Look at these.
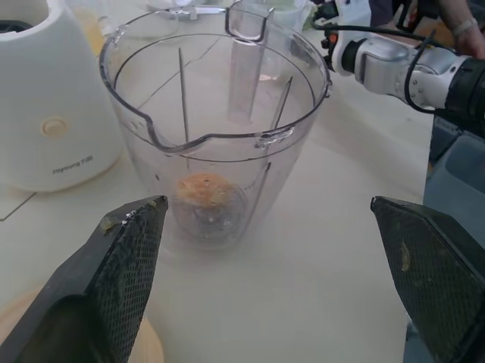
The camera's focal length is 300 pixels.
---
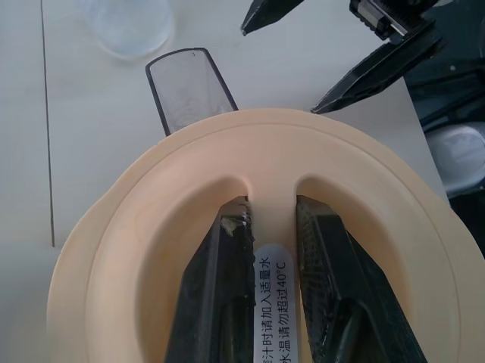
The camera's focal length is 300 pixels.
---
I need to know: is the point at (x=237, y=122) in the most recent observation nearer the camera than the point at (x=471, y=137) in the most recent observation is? yes
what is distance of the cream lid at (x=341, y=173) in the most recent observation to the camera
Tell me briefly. Roughly 10.5 centimeters from the viewpoint.
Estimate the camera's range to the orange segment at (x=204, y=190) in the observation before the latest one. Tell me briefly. About 18.5 centimeters.
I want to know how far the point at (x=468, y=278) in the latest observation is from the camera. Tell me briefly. About 9.0 centimeters from the camera.
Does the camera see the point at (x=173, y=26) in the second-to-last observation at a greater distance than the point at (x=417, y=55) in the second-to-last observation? no
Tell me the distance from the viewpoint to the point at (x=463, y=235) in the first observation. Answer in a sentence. The point at (x=463, y=235) in the first observation sits about 6.7 centimeters away.
